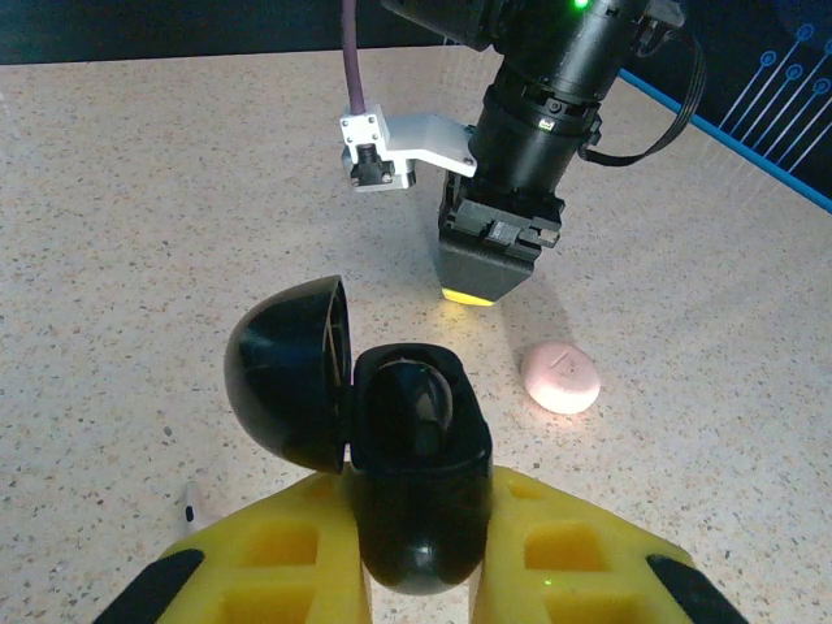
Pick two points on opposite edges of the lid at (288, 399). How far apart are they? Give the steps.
Actual size ≈ 2.6 cm
Opposite edges: (288, 289), (288, 460)
Apparent size = 460 - 289 = 171 px
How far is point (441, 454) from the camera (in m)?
0.06
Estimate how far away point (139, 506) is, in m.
0.23
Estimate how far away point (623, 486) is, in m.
0.29
